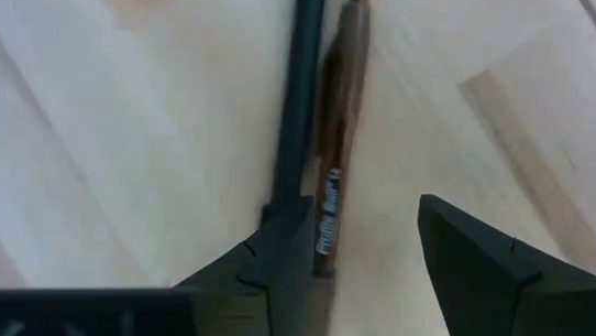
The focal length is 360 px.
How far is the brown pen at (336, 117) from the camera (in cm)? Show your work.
Physical span: about 1.3 cm
Endpoints: (318, 115), (357, 121)
Span in the image = sqrt((357 - 318)^2 + (121 - 115)^2) = 39 px
Depth = focal length * physical span / span in the image = 360 * 1.3 / 39 = 12.0 cm
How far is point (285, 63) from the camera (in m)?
0.123
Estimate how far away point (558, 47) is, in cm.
11.0
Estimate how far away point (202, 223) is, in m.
0.131
